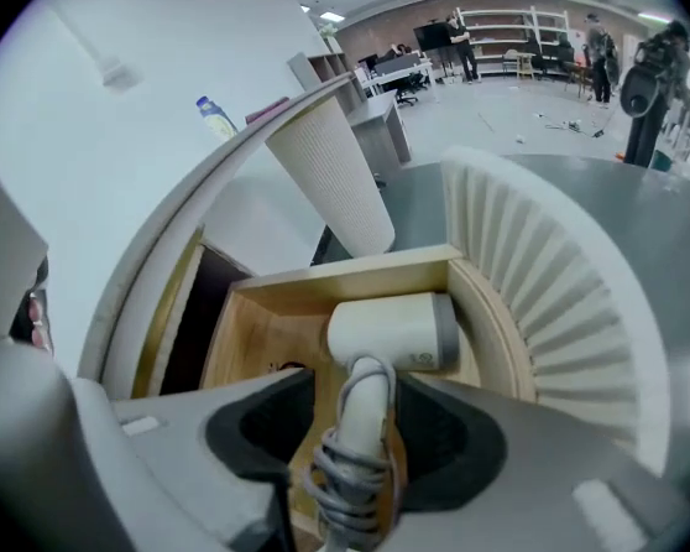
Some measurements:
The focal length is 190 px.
Q: How far is the spot at (213, 149) from me, looking through this camera?
A: 57.8 cm
Q: Compared with the open wooden drawer at (255, 334), is the spot at (510, 349) closer to the camera?
A: yes
